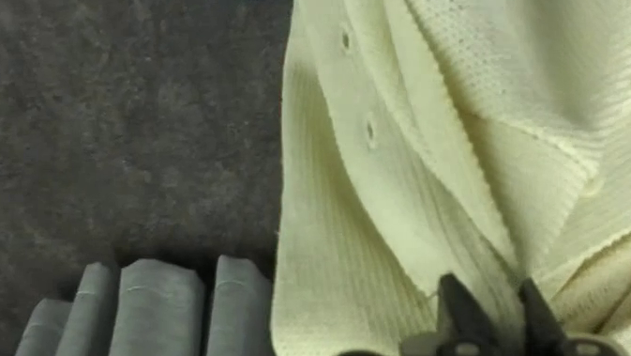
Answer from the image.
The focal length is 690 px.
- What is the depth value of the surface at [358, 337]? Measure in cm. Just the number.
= 19
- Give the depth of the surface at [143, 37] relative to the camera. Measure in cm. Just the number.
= 148
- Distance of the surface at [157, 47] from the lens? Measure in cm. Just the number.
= 149
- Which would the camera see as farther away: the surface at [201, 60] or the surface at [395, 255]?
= surface at [201, 60]
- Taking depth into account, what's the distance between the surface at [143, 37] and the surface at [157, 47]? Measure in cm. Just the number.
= 3
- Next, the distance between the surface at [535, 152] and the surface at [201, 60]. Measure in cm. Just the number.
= 140
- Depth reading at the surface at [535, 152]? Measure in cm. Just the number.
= 17
